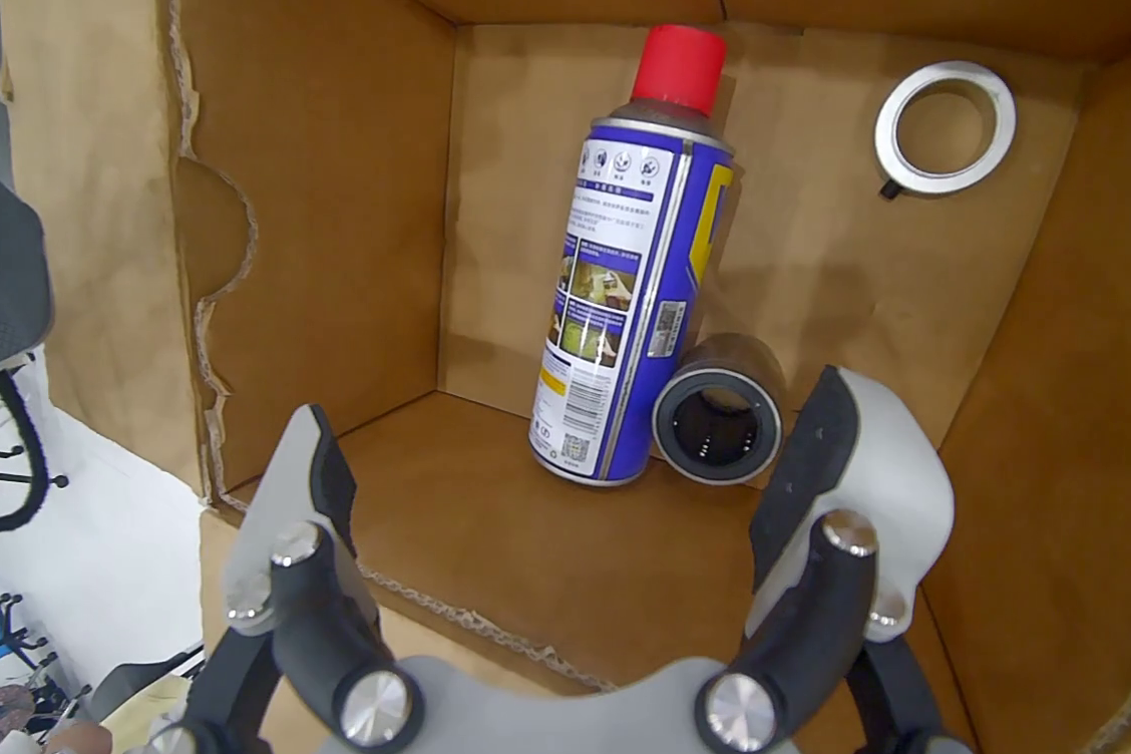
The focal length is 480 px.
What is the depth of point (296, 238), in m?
0.198
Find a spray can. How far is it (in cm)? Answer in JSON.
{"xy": [656, 172], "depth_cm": 17.7}
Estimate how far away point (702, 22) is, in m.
0.205
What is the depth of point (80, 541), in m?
2.038
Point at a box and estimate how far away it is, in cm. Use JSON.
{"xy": [299, 117], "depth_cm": 18.5}
